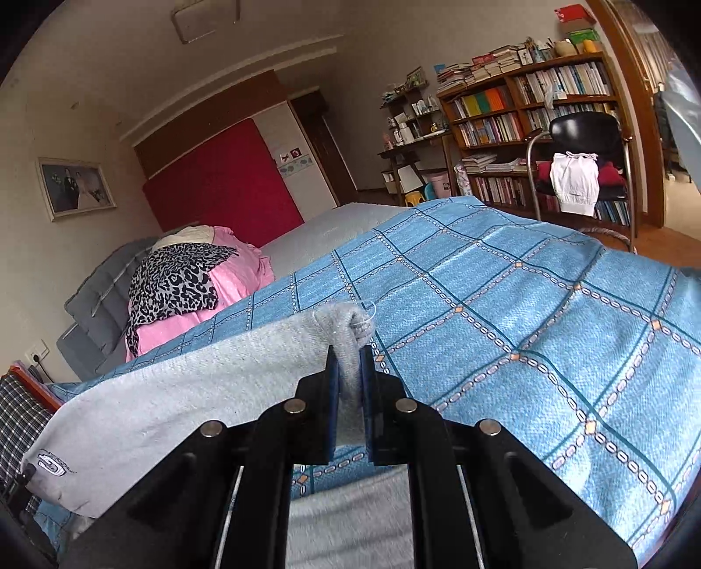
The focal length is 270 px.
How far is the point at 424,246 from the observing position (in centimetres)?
57.6

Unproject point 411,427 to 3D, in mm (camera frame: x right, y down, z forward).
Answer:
(18, 40, 68)

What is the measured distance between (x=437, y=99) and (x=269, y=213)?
8.199 feet

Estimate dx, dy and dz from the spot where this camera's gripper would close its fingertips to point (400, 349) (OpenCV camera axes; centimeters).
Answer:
(7.0, 4.9, 22.0)

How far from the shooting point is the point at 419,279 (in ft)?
1.538

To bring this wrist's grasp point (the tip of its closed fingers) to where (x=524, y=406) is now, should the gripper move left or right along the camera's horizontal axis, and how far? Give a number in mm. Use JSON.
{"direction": "right", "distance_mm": 152}

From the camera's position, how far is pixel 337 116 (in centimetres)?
444.1

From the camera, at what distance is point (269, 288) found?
2.388 ft

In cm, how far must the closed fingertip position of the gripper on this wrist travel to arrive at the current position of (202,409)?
12.1

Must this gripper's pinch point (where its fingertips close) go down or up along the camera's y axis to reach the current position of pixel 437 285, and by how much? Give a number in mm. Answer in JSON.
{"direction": "up", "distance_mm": 37}

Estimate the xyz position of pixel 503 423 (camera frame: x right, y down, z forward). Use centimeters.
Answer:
(13.2, 11.6, 17.9)

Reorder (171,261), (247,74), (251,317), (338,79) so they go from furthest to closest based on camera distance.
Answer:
(338,79)
(247,74)
(171,261)
(251,317)

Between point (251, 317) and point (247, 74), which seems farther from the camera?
point (247, 74)

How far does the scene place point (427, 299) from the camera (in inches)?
16.11

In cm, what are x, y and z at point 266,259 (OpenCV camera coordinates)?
(-61.3, -20.3, 199.1)

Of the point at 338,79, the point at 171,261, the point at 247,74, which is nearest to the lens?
the point at 171,261

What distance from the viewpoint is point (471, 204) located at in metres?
0.689

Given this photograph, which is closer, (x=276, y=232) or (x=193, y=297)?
(x=193, y=297)

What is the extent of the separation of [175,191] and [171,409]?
3.864m

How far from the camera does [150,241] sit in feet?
7.367

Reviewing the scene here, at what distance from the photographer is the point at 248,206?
3.301 meters

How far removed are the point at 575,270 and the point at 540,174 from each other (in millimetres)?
985

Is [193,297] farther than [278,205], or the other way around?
[278,205]

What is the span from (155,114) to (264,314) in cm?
401.1

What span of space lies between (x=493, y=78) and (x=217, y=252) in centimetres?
216.5

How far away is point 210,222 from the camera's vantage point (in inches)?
127.28

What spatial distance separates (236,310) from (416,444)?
708 mm
